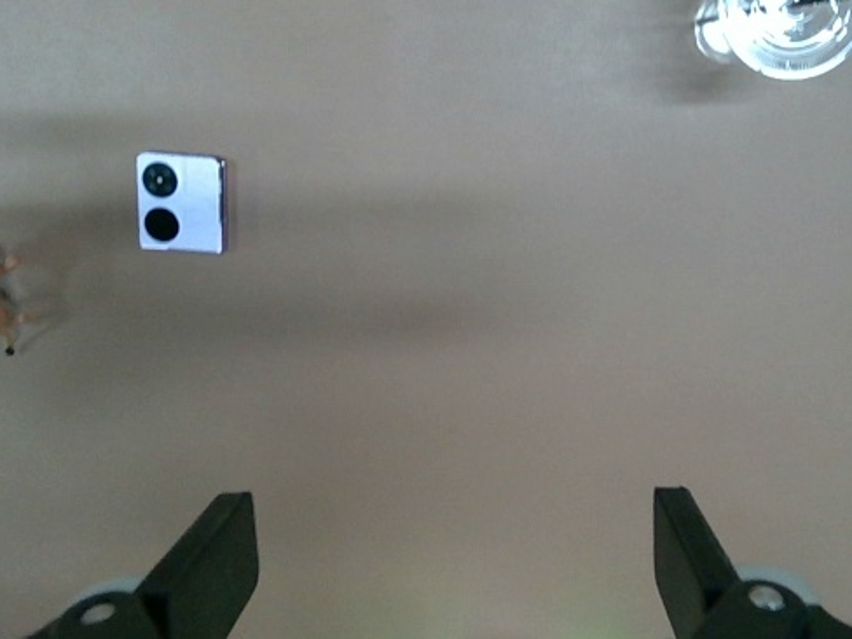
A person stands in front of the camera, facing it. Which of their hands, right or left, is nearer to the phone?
right
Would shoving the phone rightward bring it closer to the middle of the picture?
yes
